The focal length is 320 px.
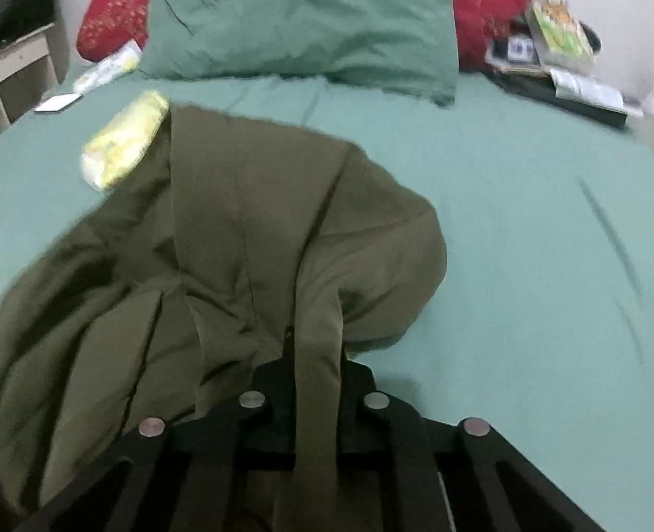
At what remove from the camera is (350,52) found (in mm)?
378

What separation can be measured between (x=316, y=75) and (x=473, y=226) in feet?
1.096

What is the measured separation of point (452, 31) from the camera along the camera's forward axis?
1.098ft

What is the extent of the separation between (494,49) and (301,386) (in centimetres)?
70.4

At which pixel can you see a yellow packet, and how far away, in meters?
(124,143), 0.253 meters

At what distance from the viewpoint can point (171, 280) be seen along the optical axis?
16.8cm

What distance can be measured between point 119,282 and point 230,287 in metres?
0.086

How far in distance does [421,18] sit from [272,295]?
0.421m

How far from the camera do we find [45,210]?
0.219 meters

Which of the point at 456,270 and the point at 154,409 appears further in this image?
the point at 456,270

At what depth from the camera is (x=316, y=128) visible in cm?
29.6

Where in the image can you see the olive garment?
(219, 244)

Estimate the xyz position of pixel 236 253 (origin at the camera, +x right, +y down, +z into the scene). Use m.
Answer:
(-0.039, -0.005, 0.136)

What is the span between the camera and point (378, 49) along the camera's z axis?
365 mm

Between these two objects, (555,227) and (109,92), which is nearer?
(555,227)

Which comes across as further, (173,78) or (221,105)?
(173,78)

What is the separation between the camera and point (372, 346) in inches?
6.08

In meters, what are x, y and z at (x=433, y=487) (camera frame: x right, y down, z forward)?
(0.021, 0.044, 0.050)

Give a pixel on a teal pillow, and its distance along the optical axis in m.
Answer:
(302,8), 0.359 m

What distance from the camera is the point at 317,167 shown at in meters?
0.133
